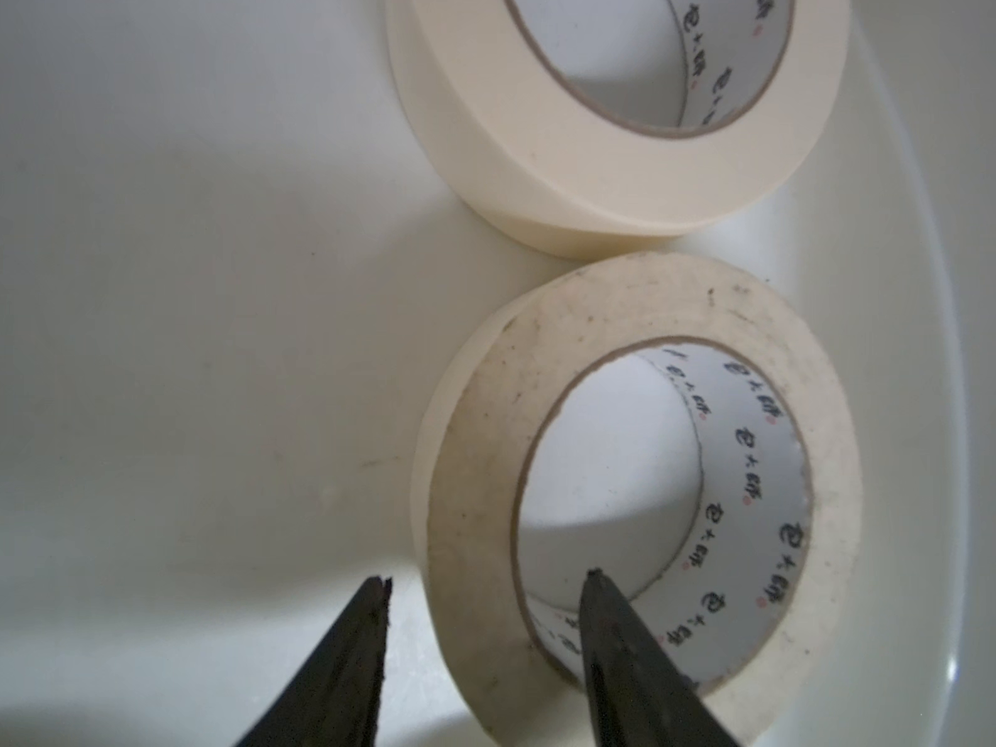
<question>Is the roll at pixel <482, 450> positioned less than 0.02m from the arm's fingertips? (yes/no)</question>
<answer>No.</answer>
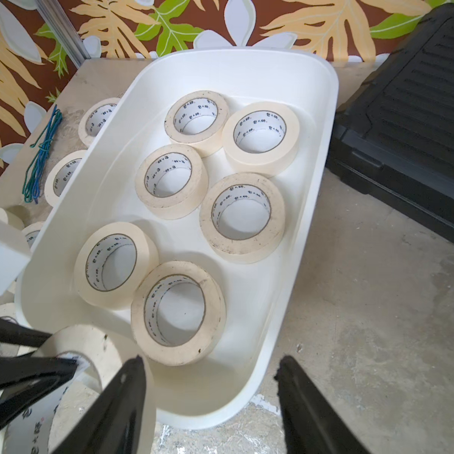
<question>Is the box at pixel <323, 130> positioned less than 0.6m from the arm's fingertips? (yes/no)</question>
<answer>Yes.</answer>
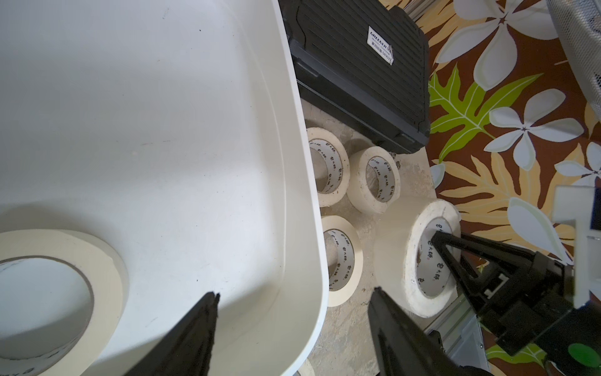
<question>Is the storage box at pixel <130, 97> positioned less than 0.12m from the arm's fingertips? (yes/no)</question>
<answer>No.</answer>
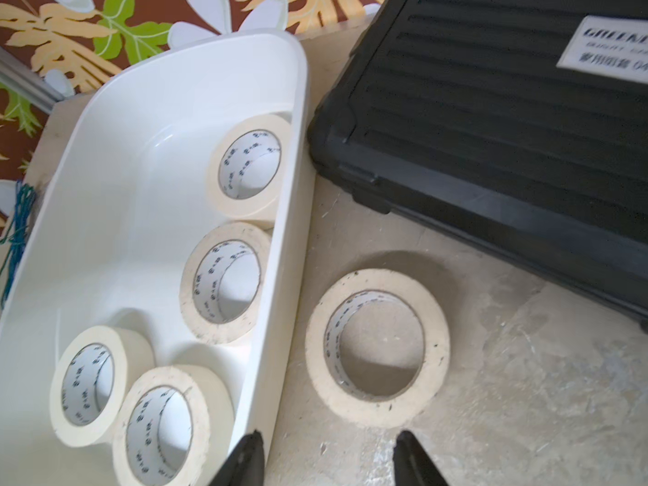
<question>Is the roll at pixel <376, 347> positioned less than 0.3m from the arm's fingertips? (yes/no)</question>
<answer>Yes.</answer>
